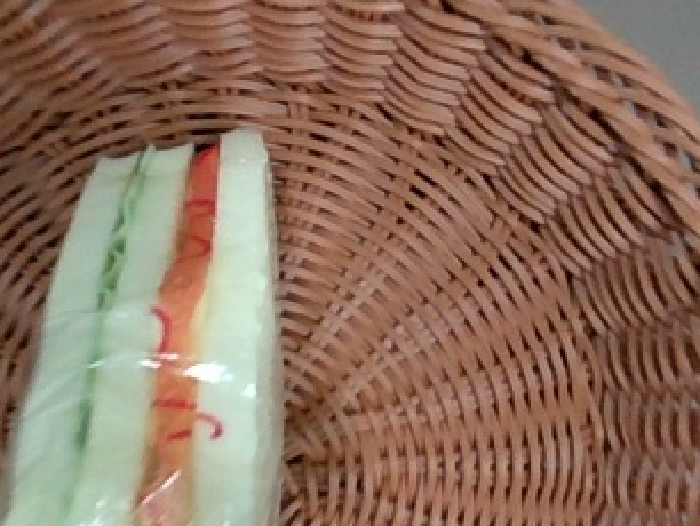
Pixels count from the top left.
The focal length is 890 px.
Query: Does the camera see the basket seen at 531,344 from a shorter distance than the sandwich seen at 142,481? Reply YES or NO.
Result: NO
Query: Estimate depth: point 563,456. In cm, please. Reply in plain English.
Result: Relative to the camera, point 563,456 sits at a depth of 25.6 centimetres.
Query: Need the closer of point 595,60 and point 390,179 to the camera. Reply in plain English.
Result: Between point 595,60 and point 390,179, the one more in the foreground is point 595,60.
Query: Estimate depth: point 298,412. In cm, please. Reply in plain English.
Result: Along the camera's viewing axis, point 298,412 is 25.0 centimetres out.
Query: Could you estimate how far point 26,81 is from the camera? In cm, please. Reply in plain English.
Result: Point 26,81 has a depth from the camera of 23.1 centimetres.
